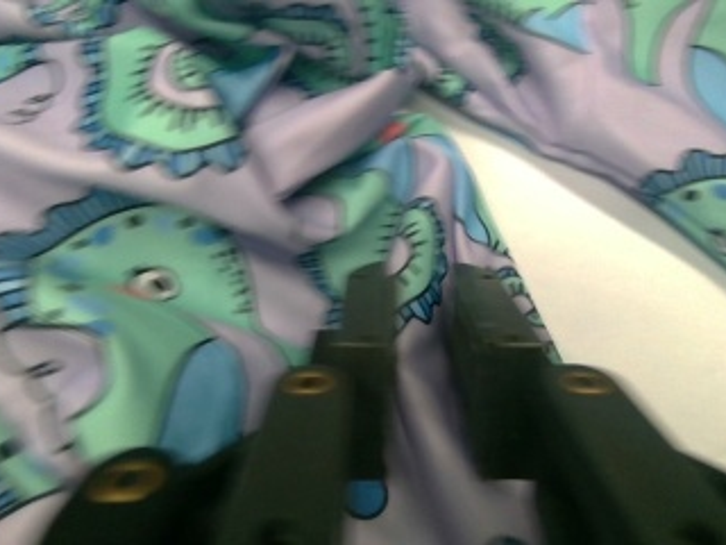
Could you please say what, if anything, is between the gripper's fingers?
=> A fold of patterned lilac fabric
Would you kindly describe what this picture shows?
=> A dark two-fingered gripper reaches toward a bunched-up lilac fabric with a green and blue cartoon-like creature pattern, lying on a pale surface.
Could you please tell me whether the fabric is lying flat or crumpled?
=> The fabric is crumpled, with many folds and wrinkles.
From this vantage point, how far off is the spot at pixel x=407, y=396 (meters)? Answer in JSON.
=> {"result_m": 0.087}
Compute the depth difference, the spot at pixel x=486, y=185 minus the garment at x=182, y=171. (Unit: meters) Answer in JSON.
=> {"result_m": 0.035}
